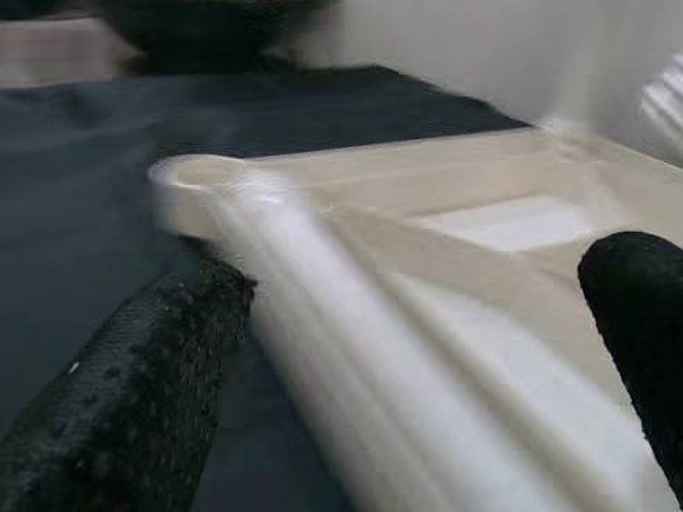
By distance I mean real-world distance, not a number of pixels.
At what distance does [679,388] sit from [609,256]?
0.026m

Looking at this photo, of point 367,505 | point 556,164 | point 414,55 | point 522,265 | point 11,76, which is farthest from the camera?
point 11,76

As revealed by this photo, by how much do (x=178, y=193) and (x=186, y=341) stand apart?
11.35 inches

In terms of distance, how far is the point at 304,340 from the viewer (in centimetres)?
22.8

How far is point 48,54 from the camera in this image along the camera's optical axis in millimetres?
1035

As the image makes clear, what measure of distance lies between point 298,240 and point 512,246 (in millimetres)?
146

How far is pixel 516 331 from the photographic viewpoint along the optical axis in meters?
0.254

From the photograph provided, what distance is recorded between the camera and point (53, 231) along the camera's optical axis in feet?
1.184

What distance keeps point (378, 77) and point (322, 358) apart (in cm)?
61.6

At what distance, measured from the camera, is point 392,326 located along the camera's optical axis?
20.9cm

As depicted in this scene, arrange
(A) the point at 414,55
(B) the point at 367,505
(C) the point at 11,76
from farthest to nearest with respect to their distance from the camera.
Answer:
(C) the point at 11,76, (A) the point at 414,55, (B) the point at 367,505

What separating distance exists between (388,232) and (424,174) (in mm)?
104

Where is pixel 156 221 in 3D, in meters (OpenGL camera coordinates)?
(-0.121, 0.023, -0.377)

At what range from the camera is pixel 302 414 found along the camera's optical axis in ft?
0.776

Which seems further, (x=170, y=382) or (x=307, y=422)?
(x=307, y=422)

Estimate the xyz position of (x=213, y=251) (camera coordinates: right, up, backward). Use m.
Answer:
(-0.078, 0.003, -0.350)

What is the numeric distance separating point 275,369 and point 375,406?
0.086m

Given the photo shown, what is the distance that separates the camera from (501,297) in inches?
10.66

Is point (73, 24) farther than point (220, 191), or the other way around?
point (73, 24)

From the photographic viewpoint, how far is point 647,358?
80 millimetres

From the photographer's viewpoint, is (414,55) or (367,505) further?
(414,55)

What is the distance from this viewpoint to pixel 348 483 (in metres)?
0.208

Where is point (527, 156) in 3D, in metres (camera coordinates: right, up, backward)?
(0.156, 0.083, -0.453)
